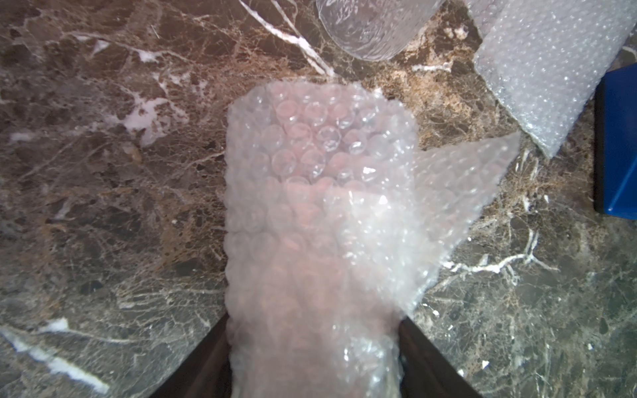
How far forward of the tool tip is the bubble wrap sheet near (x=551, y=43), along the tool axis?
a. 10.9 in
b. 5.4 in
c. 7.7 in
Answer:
c
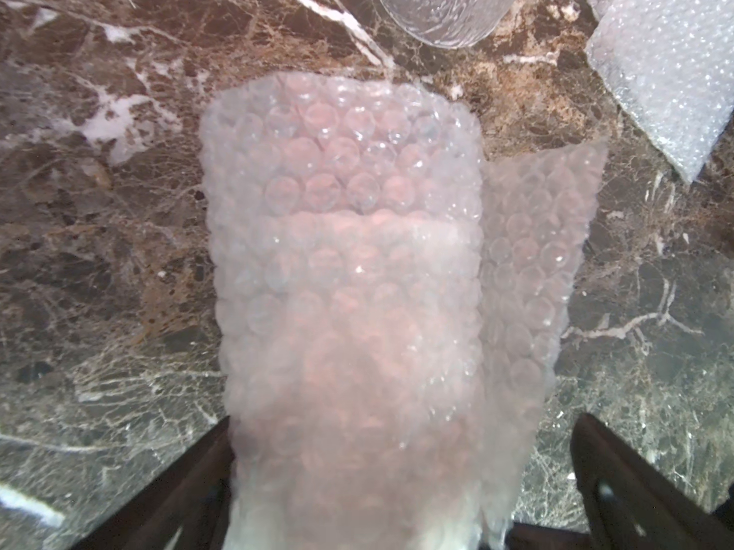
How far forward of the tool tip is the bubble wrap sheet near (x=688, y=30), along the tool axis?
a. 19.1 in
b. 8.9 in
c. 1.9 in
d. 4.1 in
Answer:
b
